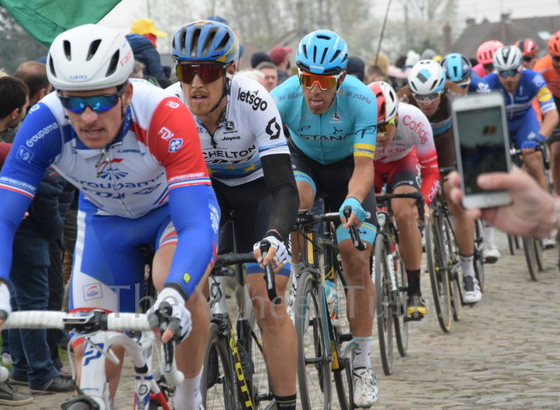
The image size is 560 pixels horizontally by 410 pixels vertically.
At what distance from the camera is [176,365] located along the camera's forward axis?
8.10m

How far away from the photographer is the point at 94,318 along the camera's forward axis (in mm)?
6253

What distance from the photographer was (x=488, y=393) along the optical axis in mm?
12960

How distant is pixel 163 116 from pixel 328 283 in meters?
5.04

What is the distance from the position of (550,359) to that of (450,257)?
3960 mm

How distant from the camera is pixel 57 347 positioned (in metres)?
15.1

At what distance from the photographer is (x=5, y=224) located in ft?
23.7

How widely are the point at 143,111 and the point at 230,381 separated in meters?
1.83

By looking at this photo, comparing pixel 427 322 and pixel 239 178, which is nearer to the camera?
pixel 239 178

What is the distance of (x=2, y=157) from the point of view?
12052 millimetres

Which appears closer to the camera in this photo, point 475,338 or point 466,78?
point 475,338

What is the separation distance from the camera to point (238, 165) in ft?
33.3

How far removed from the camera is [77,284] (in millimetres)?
7834

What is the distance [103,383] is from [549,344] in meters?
9.80

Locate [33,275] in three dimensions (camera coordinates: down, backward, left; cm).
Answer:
(55, -1351, 193)

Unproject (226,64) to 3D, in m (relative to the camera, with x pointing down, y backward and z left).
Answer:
(-0.77, -9.51, 0.29)

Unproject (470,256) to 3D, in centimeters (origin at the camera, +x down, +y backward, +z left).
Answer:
(57, -1918, -212)

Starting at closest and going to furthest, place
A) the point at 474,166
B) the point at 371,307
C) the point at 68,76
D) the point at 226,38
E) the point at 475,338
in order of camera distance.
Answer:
the point at 474,166
the point at 68,76
the point at 226,38
the point at 371,307
the point at 475,338

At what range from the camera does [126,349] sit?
7.44m

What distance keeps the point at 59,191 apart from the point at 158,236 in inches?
226

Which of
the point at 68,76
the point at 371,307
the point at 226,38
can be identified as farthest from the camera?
the point at 371,307

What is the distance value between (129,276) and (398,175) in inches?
325
